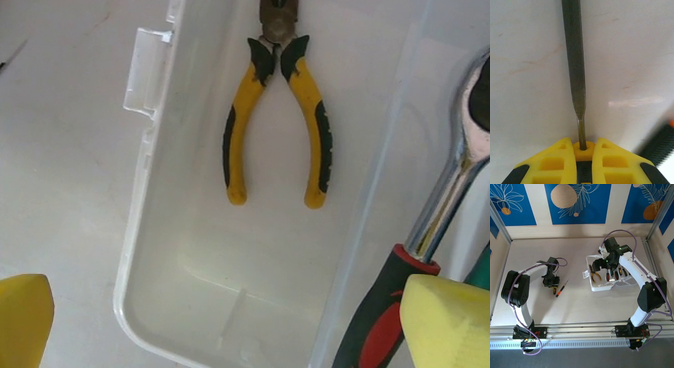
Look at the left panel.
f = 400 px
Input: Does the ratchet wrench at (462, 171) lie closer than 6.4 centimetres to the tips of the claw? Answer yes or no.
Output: no
